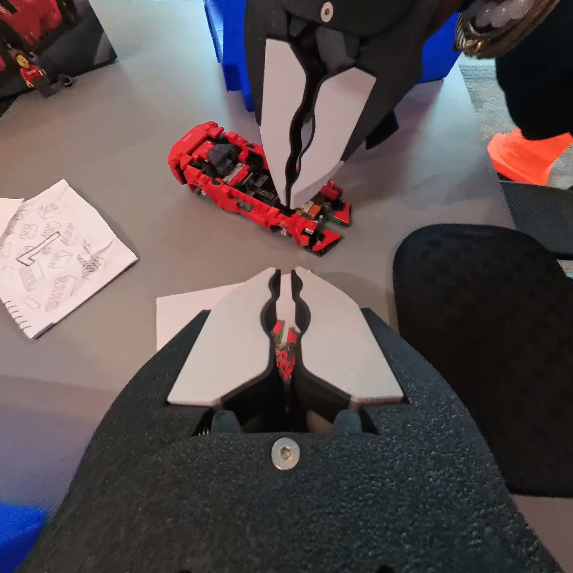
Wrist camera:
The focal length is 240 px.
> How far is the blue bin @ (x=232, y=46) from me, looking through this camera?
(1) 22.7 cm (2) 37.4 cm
1
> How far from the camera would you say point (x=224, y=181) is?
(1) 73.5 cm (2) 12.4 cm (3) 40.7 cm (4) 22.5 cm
4
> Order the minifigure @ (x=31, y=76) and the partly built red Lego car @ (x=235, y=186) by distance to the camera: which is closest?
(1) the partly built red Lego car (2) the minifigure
1
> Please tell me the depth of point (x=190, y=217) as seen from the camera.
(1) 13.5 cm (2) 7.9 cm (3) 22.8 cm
3
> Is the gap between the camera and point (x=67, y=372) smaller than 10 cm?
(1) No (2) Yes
1
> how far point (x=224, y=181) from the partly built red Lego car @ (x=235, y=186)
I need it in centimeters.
1.5 cm
